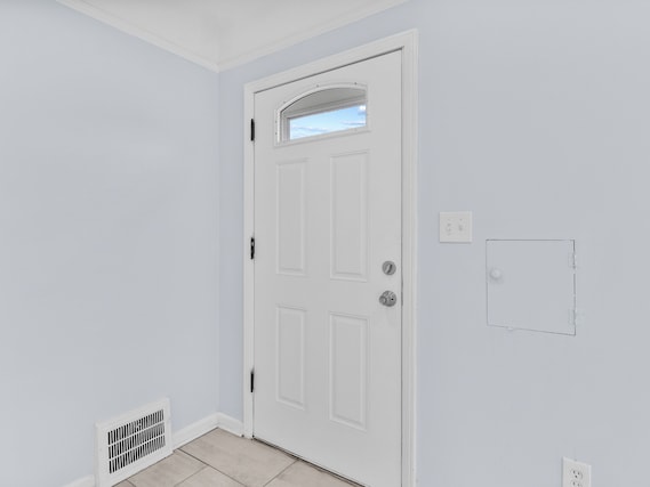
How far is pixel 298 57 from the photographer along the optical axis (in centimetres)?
192

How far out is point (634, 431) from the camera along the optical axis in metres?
1.21

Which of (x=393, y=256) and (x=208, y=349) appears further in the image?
(x=208, y=349)

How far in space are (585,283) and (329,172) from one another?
1153 millimetres

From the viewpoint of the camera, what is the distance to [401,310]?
161cm

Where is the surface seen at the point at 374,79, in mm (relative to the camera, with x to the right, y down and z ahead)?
(229, -777, 1663)

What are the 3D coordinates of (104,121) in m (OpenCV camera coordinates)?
(-1.09, -0.60, 1.68)

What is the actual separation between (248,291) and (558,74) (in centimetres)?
178

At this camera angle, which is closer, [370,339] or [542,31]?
[542,31]

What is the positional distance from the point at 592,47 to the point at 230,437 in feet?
8.32

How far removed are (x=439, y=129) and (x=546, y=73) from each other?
1.34 feet

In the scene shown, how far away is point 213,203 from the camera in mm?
2237

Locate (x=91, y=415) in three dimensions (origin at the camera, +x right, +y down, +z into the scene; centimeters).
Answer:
(-112, 83, 164)

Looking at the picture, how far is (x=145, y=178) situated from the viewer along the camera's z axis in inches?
73.3

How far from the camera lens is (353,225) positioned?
1734 millimetres

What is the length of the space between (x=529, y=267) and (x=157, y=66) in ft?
6.87

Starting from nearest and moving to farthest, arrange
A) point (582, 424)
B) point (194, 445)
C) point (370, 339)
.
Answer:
point (582, 424)
point (370, 339)
point (194, 445)

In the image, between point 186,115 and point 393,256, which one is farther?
point 186,115

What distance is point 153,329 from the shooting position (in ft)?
6.28

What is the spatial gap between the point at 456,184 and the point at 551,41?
0.59 meters

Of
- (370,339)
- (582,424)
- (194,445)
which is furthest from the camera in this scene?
(194,445)

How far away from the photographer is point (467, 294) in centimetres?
147

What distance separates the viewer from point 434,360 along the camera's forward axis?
154 centimetres
